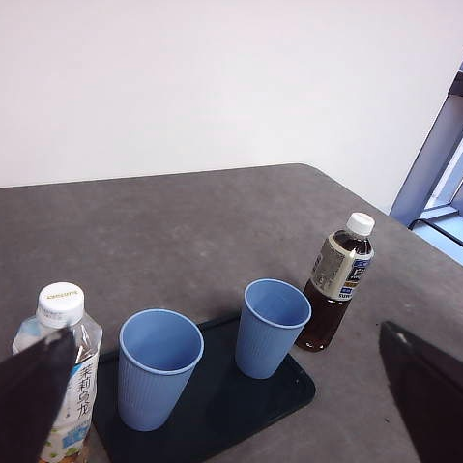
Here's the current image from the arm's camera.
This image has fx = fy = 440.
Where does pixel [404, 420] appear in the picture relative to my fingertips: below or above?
below
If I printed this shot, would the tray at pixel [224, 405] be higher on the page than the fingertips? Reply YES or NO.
NO
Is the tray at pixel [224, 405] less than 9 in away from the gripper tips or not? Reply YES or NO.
NO
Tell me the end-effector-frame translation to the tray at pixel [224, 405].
left 0.2 in, down 11.8 in and forward 12.0 in
